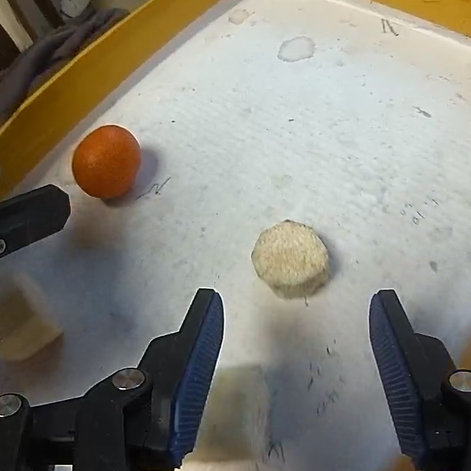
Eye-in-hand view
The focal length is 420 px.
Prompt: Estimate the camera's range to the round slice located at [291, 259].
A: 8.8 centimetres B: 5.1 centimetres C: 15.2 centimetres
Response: C

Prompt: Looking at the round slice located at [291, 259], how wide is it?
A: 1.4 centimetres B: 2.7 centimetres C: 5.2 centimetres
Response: B

